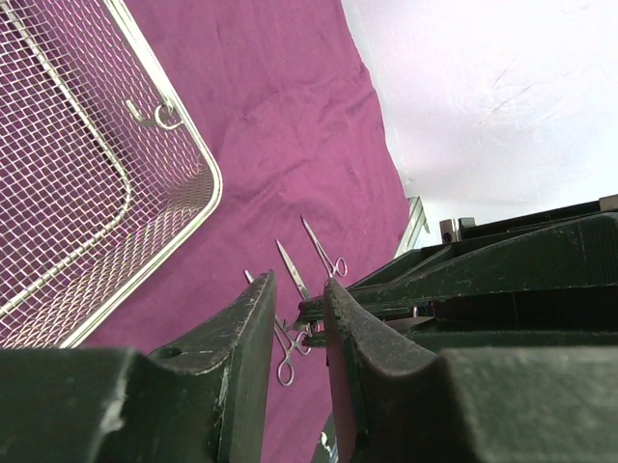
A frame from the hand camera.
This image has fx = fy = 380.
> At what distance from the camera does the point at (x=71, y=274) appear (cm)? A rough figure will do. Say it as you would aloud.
Twenty-four centimetres.
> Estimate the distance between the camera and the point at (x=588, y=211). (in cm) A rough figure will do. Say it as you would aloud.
Fourteen centimetres.
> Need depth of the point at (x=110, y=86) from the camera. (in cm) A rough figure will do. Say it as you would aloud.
Twenty-five centimetres.
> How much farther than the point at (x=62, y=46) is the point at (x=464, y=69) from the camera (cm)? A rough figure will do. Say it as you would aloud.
Thirty-eight centimetres.
